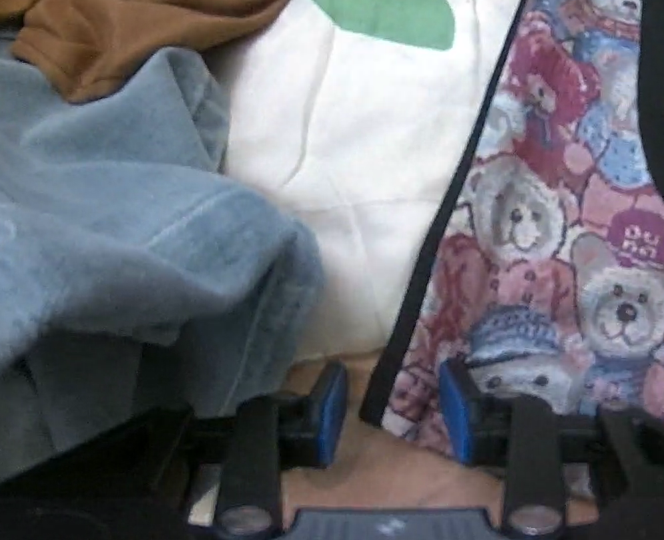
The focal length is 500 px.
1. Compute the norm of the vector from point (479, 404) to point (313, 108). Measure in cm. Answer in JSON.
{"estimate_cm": 12.3}
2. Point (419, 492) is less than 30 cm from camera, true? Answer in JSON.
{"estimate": true}
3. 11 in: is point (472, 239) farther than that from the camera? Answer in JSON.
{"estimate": false}
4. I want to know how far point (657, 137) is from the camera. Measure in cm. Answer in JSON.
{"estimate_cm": 14.7}
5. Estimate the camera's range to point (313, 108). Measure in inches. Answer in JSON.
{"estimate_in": 6.9}
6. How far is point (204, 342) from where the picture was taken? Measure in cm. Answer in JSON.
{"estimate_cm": 14.1}
